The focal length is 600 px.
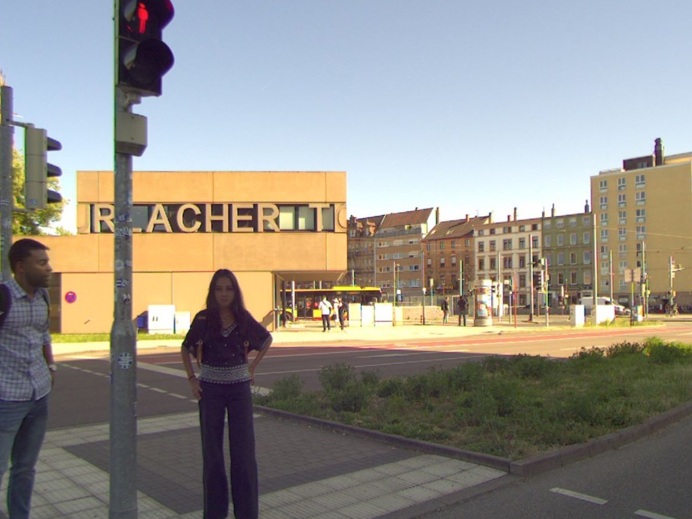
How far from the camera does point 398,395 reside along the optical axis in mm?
7977

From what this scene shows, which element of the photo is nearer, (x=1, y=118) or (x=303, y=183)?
(x=1, y=118)

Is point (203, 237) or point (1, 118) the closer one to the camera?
point (1, 118)

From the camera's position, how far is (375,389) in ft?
29.8

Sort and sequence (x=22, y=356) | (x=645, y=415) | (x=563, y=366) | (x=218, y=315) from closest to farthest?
1. (x=22, y=356)
2. (x=218, y=315)
3. (x=645, y=415)
4. (x=563, y=366)

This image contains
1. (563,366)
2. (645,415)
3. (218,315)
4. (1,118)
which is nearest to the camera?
(218,315)

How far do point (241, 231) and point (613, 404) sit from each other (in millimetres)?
23336

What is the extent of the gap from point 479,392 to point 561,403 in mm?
959

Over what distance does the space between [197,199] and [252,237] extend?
3269mm

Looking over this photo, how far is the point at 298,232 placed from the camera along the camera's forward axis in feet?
95.0

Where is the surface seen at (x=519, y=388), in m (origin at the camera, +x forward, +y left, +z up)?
(8.89, -2.60, -1.87)

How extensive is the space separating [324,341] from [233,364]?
621 inches

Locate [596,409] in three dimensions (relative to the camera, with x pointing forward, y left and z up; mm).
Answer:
(6834, -2900, -1673)

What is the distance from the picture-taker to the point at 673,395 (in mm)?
8080

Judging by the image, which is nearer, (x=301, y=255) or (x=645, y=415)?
(x=645, y=415)

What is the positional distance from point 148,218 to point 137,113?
26.3 metres

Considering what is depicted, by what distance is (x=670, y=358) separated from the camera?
12.9 meters

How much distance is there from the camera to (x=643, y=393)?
7.96 metres

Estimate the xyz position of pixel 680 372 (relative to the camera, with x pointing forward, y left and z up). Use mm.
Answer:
(10646, -6034, -1955)

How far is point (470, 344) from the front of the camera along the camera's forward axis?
19443 millimetres

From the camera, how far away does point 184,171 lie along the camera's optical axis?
28897 mm

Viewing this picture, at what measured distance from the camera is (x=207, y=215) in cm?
2892

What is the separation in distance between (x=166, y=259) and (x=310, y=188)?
300 inches
